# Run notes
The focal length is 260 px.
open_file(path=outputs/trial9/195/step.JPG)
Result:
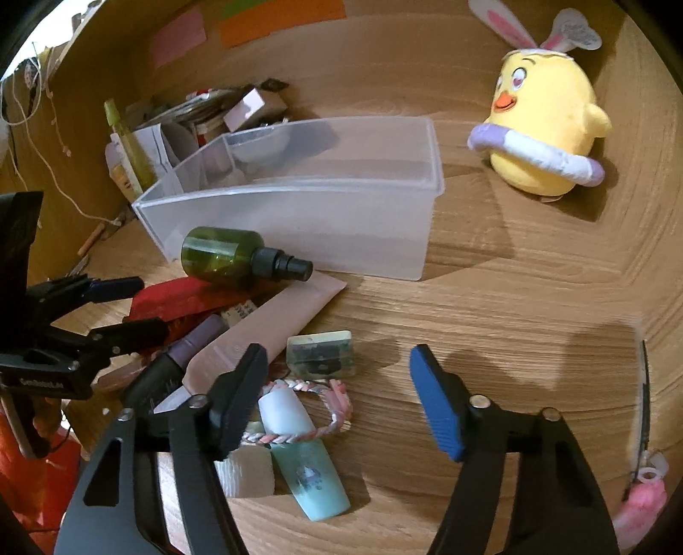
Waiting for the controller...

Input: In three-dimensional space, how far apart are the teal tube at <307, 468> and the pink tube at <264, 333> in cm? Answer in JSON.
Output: {"answer_cm": 8.0}
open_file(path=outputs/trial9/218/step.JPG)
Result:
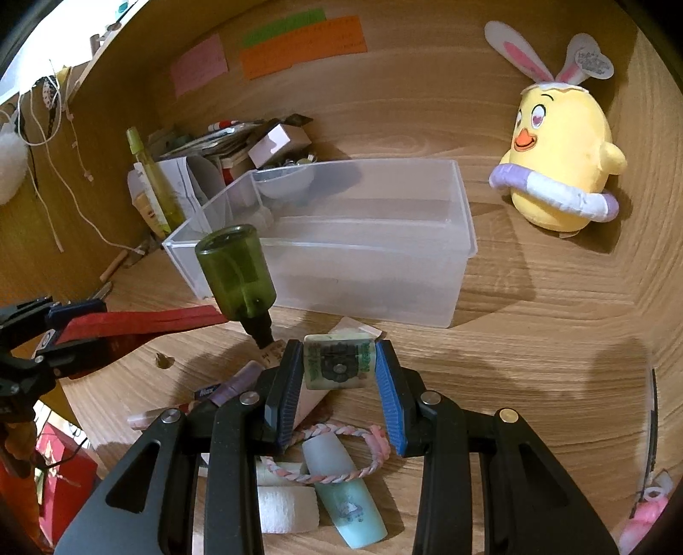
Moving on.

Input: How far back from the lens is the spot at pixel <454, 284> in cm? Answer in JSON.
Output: {"answer_cm": 15.0}
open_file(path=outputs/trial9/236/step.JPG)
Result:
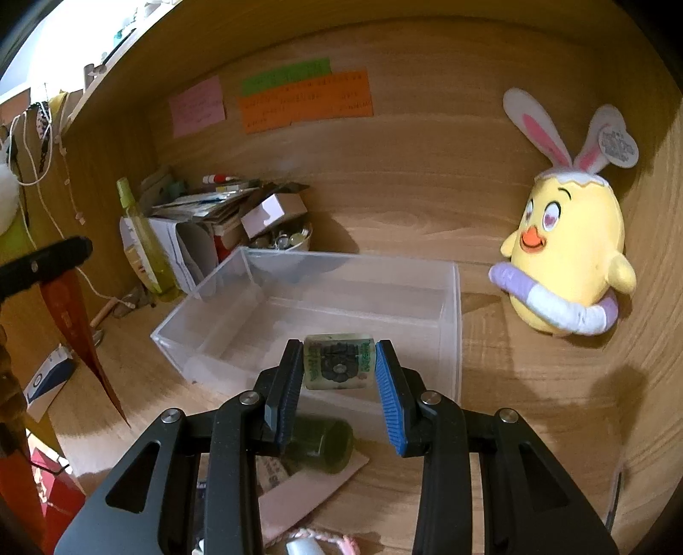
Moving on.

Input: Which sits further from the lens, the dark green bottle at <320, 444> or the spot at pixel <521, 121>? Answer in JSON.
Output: {"answer": "spot at pixel <521, 121>"}
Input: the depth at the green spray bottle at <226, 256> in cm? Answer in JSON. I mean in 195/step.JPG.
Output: {"answer_cm": 15.9}
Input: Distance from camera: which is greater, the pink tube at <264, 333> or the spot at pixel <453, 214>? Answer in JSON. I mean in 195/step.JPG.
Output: {"answer": "spot at pixel <453, 214>"}
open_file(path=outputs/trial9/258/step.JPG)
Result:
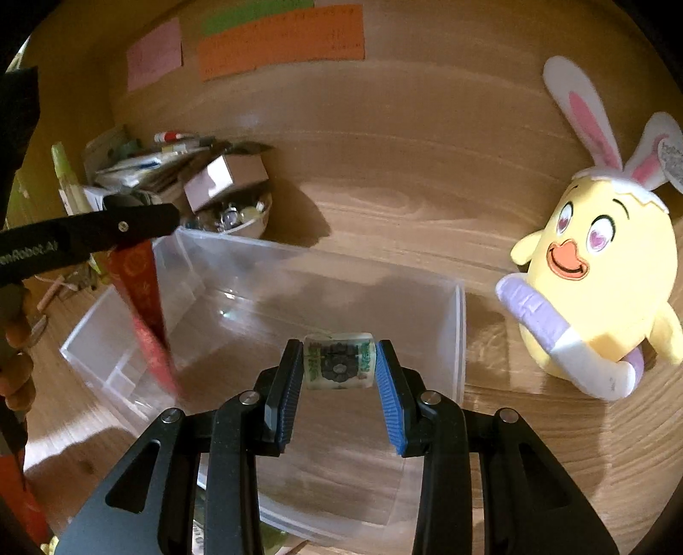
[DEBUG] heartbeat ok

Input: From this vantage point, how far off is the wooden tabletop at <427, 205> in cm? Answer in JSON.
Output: {"answer_cm": 26.1}
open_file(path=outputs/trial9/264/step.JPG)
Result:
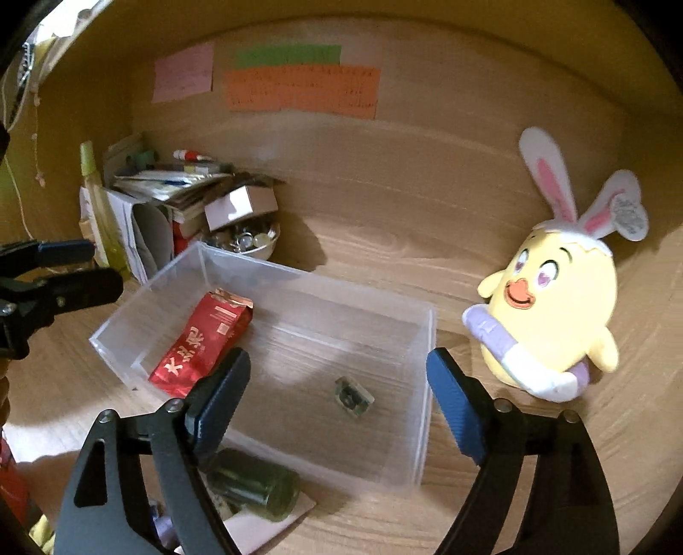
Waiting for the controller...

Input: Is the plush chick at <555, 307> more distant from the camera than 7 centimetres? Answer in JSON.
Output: {"answer": true}
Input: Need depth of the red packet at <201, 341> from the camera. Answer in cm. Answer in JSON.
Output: {"answer_cm": 23.5}
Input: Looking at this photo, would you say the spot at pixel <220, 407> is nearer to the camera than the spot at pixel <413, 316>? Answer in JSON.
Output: {"answer": true}
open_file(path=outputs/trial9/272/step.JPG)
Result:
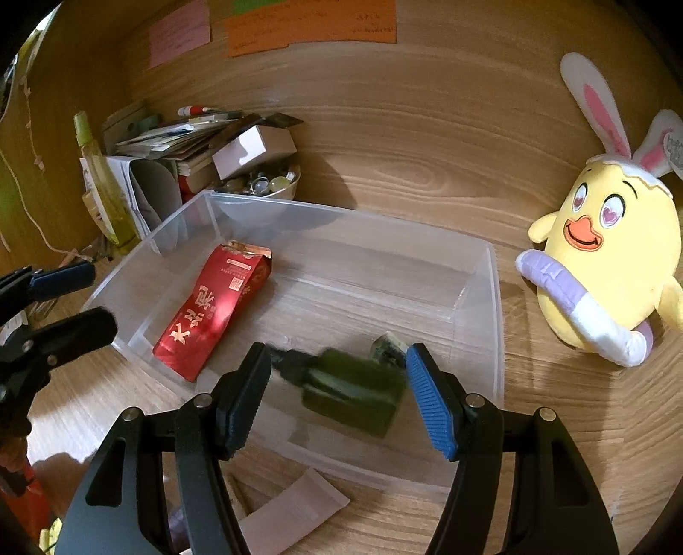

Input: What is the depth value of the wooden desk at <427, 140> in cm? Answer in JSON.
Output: {"answer_cm": 23.7}
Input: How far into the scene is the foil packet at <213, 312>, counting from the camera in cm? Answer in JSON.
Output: {"answer_cm": 20.3}
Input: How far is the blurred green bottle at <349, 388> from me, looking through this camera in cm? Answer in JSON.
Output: {"answer_cm": 13.7}
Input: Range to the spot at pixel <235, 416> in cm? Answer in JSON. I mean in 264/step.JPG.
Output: {"answer_cm": 19.7}
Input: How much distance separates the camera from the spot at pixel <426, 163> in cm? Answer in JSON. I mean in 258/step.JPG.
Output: {"answer_cm": 23.1}
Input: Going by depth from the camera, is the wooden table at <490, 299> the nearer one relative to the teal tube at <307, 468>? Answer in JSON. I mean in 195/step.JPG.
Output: {"answer": false}
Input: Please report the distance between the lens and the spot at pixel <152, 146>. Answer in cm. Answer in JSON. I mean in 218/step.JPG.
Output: {"answer_cm": 35.3}
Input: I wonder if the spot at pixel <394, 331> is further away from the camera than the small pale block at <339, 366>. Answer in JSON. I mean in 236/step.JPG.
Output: {"answer": true}
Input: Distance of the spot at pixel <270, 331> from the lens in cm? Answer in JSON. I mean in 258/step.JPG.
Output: {"answer_cm": 22.4}
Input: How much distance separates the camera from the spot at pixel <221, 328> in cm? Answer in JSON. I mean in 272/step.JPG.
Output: {"answer_cm": 19.6}
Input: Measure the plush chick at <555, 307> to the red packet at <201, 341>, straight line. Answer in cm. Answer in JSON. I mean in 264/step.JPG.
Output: {"answer_cm": 33.1}
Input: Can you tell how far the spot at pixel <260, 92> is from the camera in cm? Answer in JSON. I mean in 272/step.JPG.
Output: {"answer_cm": 25.3}
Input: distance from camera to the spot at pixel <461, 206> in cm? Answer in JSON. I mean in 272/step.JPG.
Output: {"answer_cm": 27.3}
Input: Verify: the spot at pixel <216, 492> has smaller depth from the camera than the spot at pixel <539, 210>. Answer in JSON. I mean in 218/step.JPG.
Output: {"answer": true}
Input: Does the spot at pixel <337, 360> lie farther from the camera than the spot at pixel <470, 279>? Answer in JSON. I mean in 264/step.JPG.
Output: {"answer": false}
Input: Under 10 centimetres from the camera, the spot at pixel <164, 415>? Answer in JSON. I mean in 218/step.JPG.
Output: {"answer": true}
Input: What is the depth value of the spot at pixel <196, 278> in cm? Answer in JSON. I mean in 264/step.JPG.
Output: {"answer_cm": 27.0}
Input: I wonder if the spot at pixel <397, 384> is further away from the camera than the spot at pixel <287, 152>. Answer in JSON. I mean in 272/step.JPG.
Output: {"answer": false}
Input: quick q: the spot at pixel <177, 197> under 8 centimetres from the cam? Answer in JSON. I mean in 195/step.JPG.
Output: {"answer": false}
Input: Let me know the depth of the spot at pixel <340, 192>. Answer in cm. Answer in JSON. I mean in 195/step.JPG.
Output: {"answer_cm": 13.7}
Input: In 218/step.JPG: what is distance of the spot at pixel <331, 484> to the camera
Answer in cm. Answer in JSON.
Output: {"answer_cm": 10.6}
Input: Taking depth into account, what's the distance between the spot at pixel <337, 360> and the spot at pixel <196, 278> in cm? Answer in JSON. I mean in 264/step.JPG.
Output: {"answer_cm": 18.1}
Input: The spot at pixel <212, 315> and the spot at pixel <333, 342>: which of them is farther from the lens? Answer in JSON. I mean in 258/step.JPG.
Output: {"answer": "spot at pixel <212, 315>"}
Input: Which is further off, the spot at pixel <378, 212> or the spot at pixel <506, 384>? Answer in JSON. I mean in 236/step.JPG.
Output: {"answer": "spot at pixel <378, 212>"}
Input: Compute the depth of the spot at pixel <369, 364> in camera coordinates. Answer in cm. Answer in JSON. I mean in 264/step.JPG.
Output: {"answer_cm": 25.8}
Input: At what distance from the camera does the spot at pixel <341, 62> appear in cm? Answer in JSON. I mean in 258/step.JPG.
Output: {"answer_cm": 18.5}
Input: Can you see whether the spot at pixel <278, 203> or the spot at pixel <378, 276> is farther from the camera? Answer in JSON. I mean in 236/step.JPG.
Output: {"answer": "spot at pixel <278, 203>"}
